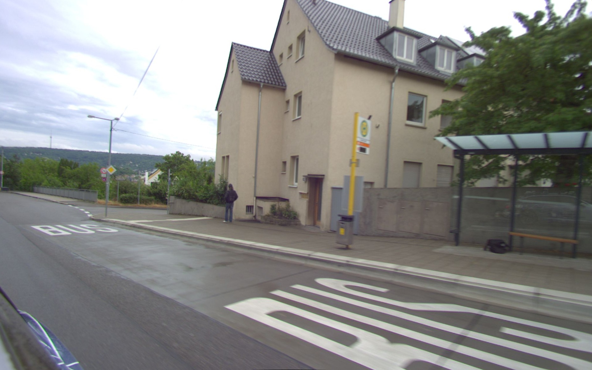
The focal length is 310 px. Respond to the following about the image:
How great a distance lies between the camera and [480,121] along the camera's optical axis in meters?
8.96

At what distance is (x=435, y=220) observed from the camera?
9.35 metres

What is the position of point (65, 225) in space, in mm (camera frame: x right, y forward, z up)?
(-10649, 14513, -1907)

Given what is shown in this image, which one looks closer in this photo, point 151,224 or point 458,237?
point 458,237

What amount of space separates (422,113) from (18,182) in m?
80.4

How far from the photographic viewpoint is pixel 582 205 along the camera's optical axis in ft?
23.7

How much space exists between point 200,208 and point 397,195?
12137mm

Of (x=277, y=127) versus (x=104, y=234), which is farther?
(x=277, y=127)

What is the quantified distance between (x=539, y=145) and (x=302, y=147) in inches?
346

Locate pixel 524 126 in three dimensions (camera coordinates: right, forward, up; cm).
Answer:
(604, 798, 145)

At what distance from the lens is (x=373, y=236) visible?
34.3 feet

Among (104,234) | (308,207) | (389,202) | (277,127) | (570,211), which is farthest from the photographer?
(277,127)

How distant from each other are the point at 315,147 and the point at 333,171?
148 centimetres

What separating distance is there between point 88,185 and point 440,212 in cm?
6423

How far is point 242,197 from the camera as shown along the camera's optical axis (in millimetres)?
15848

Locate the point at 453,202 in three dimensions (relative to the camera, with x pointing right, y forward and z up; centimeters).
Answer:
(475, 900, -51)

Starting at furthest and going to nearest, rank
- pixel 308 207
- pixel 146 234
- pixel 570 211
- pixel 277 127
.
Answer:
pixel 277 127 > pixel 308 207 > pixel 146 234 > pixel 570 211

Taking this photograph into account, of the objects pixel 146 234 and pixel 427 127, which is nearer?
pixel 146 234

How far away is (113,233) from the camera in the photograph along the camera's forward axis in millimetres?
11874

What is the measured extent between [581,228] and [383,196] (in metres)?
4.93

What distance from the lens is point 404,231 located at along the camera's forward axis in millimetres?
10009

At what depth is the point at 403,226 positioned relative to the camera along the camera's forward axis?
9986 mm

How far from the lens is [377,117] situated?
12869mm
